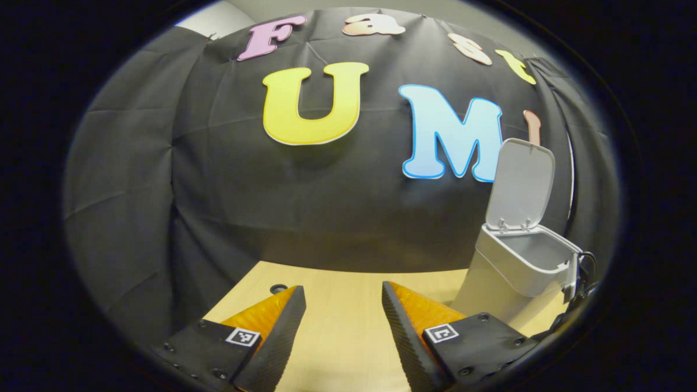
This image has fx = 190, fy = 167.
Nearer to camera: the spot at pixel (x=357, y=333), or the spot at pixel (x=258, y=195)?
Options: the spot at pixel (x=258, y=195) | the spot at pixel (x=357, y=333)
the spot at pixel (x=357, y=333)
depth from camera for the spot at pixel (x=452, y=284)
Options: 46.6 centimetres | 89.9 centimetres
46.6 centimetres
Estimate depth: the spot at pixel (x=421, y=209).
Options: 28.7 centimetres | 49.9 centimetres
49.9 centimetres
What is the distance between the camera and the spot at pixel (x=243, y=191)?
Options: 28.0 centimetres | 52.7 centimetres
52.7 centimetres
